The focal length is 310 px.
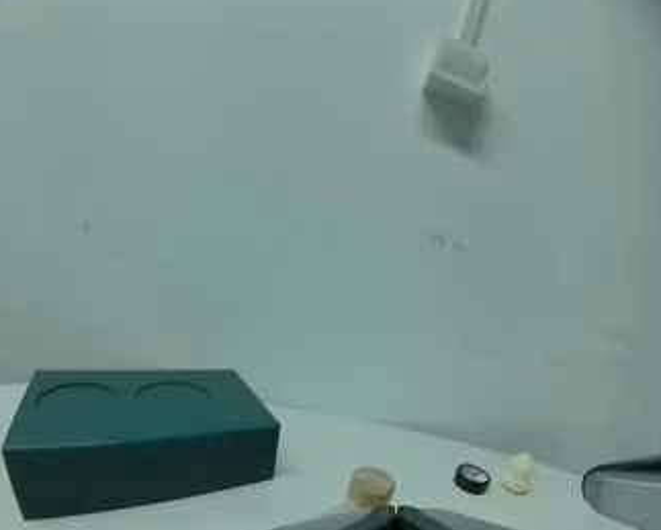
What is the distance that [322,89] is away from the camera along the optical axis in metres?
0.49

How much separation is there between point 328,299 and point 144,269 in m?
0.30

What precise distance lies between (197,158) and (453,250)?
425 mm

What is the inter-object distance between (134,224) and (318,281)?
1.038 ft

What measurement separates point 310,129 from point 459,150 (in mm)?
234

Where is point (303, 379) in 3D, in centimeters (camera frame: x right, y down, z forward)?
(-4.6, 17.9, 47.0)

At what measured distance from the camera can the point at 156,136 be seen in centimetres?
49.7

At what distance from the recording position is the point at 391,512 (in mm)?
78

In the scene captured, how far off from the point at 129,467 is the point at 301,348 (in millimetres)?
300

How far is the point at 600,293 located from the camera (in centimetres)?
46.8

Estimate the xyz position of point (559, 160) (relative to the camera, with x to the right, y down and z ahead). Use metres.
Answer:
(0.398, -0.214, 0.477)

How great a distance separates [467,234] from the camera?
0.47 metres

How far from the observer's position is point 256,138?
489 millimetres

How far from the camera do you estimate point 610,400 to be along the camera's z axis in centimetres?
45.9

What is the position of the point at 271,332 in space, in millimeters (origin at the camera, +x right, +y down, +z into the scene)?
(-94, 101, 475)

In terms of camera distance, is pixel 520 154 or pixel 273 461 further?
pixel 520 154

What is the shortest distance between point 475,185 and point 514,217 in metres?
0.09

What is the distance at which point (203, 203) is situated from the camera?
0.49m

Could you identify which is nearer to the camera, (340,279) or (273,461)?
(273,461)

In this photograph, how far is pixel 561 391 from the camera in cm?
46.3
